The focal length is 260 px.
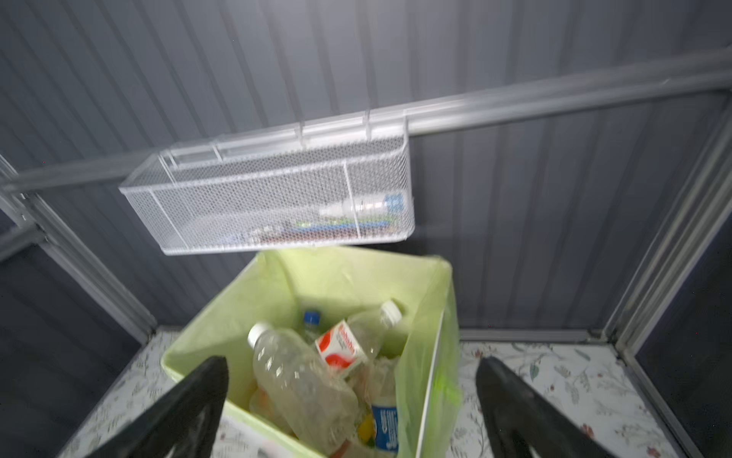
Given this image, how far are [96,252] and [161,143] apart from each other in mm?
424

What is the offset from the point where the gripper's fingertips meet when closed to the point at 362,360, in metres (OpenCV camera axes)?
(0.013, 0.117, 0.241)

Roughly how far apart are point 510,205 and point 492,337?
29.4 cm

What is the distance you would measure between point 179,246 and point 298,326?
9.59 inches

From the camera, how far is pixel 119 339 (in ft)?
2.399

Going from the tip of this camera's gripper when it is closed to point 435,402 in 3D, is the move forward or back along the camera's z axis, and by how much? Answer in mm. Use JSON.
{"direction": "forward", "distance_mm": 121}

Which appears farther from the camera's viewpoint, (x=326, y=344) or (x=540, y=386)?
(x=540, y=386)

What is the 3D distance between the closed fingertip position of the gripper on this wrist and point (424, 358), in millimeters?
161

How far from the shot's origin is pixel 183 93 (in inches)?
15.24

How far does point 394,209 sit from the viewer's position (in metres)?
0.341

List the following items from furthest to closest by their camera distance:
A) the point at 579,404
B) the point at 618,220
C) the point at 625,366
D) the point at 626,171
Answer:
1. the point at 625,366
2. the point at 579,404
3. the point at 618,220
4. the point at 626,171

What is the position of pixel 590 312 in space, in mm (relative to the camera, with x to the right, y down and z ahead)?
(478, 166, 514)

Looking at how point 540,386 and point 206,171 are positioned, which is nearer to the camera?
point 206,171

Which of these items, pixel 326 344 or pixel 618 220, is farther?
pixel 618 220

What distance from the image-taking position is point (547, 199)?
396mm

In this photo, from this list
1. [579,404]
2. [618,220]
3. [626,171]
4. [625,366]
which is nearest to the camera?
[626,171]

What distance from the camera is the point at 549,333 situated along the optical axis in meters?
0.535

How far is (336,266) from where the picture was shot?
39.8 cm

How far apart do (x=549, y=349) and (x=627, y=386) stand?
11.0 centimetres

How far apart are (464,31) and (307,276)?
387 millimetres

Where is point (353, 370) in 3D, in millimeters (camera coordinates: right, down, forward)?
(0, 181, 338)

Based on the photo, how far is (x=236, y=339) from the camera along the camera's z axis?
0.370m

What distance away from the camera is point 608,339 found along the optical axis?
0.520 meters

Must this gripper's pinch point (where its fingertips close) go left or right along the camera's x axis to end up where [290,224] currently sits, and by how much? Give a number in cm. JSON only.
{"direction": "left", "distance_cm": 8.9}

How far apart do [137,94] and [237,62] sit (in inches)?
7.32

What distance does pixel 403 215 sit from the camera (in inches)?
13.16

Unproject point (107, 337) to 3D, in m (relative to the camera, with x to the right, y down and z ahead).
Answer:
(-0.672, 0.293, 0.701)
